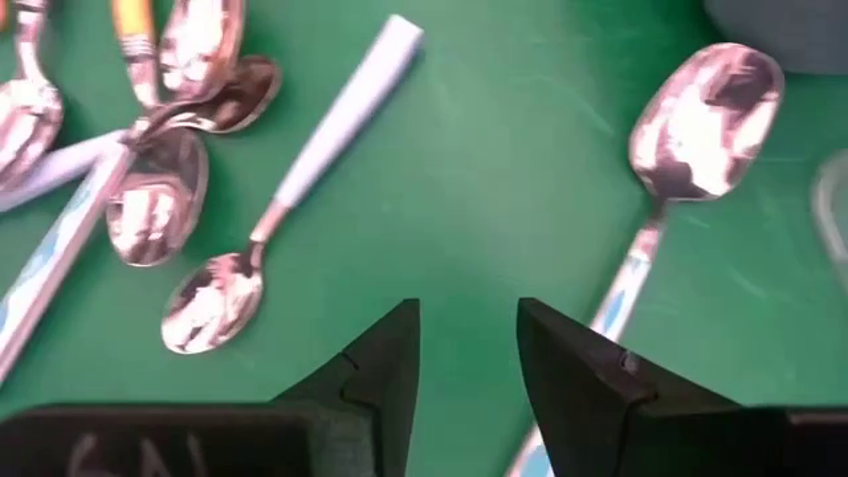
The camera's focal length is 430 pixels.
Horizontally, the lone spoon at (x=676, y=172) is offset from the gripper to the right.
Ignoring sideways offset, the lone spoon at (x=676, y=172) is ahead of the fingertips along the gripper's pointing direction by 5.9 cm.
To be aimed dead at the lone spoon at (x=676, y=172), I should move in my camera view up.
